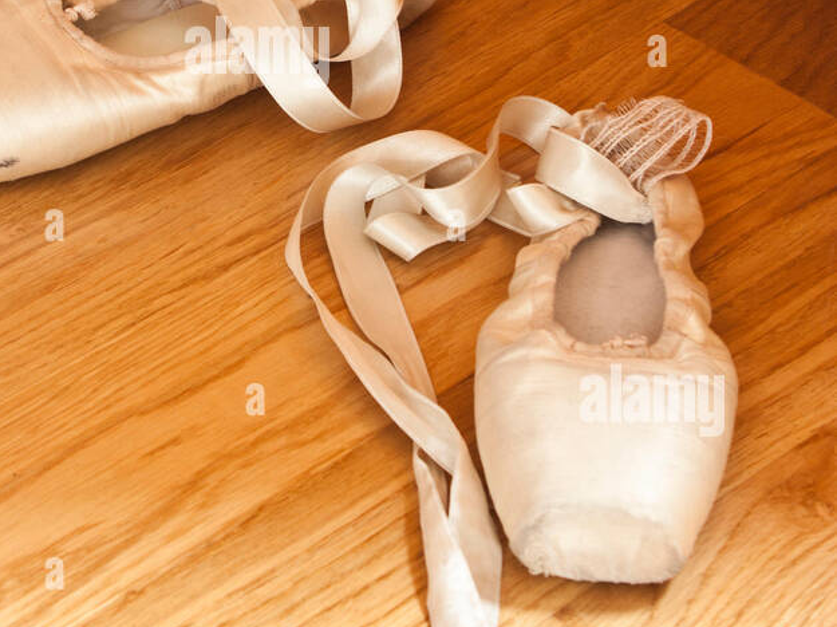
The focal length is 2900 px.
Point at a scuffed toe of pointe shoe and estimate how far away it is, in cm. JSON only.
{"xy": [599, 545], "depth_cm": 82.4}
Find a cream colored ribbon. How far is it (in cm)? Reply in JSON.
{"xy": [398, 371], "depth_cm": 90.0}
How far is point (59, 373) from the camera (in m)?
0.913
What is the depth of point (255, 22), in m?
0.981
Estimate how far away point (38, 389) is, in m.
0.908
